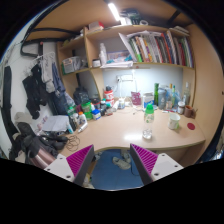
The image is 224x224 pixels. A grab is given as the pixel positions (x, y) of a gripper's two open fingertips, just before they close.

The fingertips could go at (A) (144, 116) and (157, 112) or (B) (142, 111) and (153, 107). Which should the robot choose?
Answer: B

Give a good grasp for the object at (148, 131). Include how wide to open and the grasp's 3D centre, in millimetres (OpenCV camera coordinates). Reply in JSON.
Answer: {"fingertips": [[144, 111], [155, 108]], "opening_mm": 76, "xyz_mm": [207, -7, 447]}

